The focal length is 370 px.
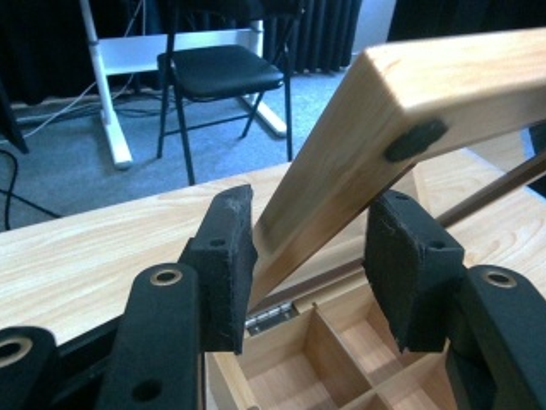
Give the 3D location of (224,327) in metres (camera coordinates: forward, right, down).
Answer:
(0.079, -0.010, 0.026)

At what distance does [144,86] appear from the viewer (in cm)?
198.1

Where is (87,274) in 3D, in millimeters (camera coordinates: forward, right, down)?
(367, -183, 69)

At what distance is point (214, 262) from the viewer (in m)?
0.076

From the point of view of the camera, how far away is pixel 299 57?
7.409 feet

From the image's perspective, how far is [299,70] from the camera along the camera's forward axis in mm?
2326

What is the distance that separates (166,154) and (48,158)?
46.7 cm

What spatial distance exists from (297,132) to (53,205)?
3.516ft

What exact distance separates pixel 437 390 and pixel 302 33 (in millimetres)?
2210

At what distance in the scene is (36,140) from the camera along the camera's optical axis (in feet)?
5.266

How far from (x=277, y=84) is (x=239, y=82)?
0.464ft

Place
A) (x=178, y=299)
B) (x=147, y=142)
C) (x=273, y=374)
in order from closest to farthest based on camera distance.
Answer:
1. (x=178, y=299)
2. (x=273, y=374)
3. (x=147, y=142)

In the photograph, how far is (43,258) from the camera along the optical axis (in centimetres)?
37.8

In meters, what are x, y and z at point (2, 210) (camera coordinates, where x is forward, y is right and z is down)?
(1.265, -0.924, 0.020)

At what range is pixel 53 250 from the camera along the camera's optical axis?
388 mm

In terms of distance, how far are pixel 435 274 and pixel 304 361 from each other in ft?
0.849

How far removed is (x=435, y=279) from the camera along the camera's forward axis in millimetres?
74

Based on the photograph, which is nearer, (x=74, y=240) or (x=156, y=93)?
(x=74, y=240)

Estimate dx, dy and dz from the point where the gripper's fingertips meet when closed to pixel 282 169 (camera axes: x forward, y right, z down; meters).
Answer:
(0.416, 0.003, -0.057)

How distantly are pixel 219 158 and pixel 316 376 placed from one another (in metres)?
1.353

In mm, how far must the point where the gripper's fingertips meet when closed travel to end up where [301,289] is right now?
168

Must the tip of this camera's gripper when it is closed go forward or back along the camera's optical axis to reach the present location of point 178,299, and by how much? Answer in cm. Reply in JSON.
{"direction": "back", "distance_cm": 4.9}

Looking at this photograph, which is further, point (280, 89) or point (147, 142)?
point (280, 89)

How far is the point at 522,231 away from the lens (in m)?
0.459

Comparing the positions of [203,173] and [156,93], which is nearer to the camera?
[203,173]

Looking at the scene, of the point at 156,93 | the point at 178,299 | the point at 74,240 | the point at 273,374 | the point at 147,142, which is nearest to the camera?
the point at 178,299

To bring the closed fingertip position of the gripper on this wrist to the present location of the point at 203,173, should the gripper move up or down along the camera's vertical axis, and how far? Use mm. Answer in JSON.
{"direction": "up", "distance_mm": 134}
